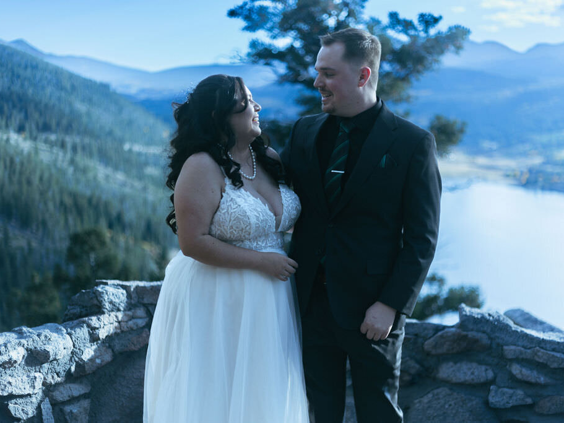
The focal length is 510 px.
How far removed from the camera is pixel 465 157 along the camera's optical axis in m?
6.03

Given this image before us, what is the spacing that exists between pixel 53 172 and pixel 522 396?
3.27 metres

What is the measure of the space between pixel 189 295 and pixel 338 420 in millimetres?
756

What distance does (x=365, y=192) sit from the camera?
1.72m

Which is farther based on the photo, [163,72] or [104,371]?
[163,72]

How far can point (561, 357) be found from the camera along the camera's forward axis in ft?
7.64

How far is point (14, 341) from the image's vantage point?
6.65 ft

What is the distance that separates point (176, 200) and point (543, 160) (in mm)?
5116

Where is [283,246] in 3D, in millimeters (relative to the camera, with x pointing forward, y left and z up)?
(1958, -5, -136)

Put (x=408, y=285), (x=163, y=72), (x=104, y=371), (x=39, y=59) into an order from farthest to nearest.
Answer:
(x=163, y=72) > (x=39, y=59) > (x=104, y=371) > (x=408, y=285)

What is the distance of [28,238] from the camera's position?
3472 millimetres

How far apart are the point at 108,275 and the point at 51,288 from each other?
45 centimetres

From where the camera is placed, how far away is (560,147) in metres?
5.46

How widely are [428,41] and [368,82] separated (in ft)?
14.0

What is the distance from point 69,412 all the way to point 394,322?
4.89 feet

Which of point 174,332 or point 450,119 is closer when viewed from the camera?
point 174,332

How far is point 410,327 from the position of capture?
8.72ft

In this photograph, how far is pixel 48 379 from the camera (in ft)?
7.07

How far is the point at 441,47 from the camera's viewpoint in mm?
5614

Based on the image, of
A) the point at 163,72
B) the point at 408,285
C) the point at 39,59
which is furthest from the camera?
the point at 163,72

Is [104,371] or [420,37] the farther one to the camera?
[420,37]

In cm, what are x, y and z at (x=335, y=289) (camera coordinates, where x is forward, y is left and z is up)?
(179, -19, -27)

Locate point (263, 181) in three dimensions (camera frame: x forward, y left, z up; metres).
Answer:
(1.92, 0.07, 0.11)
